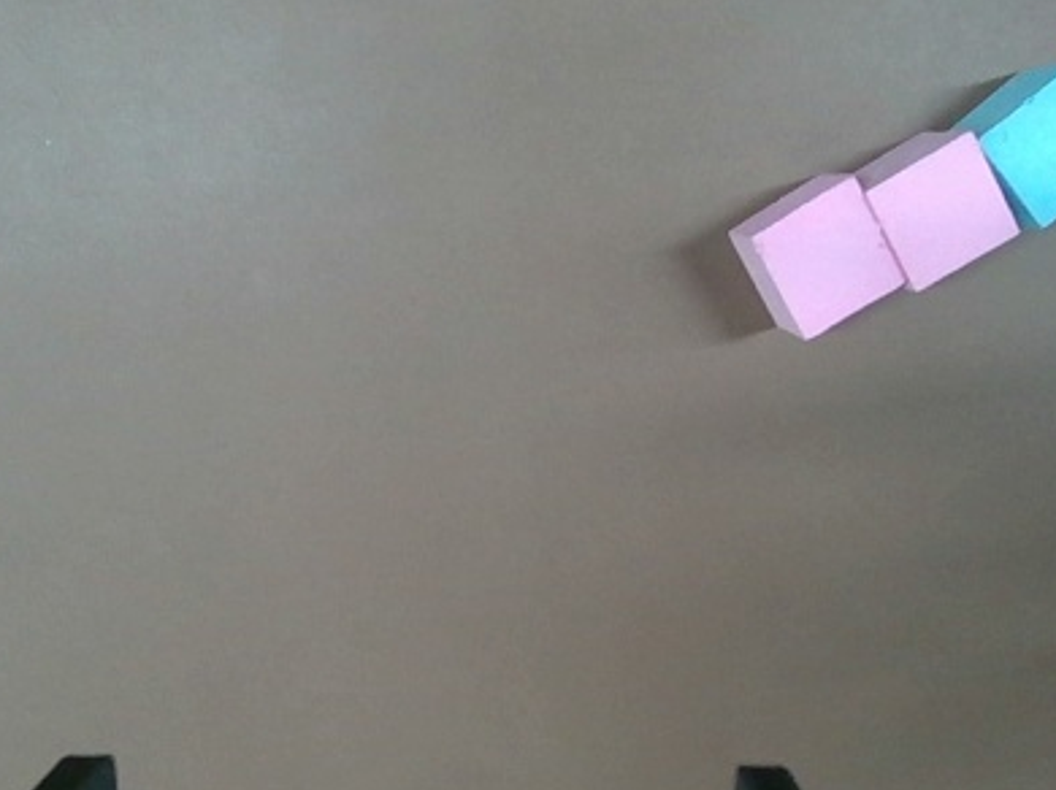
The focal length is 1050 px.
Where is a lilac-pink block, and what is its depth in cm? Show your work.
Location: (819, 261)
Opposite edges: (786, 196), (850, 315)
Size in pixels = sqrt((850 - 786)^2 + (315 - 196)^2) = 135 px
Actual size ≈ 7.0 cm
Depth = focal length * actual size / size in pixels = 1050 * 7.0 / 135 = 54.4 cm
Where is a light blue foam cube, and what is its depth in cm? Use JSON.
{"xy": [1054, 139], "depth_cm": 52.7}
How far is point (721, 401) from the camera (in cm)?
61.8
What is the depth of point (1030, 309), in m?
0.60
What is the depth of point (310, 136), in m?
0.58
